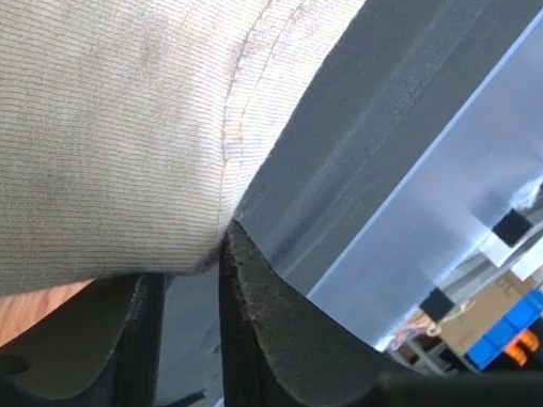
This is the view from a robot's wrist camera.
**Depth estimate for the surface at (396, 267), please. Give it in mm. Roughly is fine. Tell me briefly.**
Maybe 439 mm.

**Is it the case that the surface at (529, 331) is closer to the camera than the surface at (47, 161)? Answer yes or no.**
No

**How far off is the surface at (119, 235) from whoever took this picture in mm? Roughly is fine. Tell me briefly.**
Roughly 113 mm from the viewpoint.

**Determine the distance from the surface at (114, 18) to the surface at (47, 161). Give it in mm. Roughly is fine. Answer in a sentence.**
I get 23 mm.

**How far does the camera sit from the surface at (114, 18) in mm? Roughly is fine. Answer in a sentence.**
The camera is 94 mm from the surface at (114, 18).

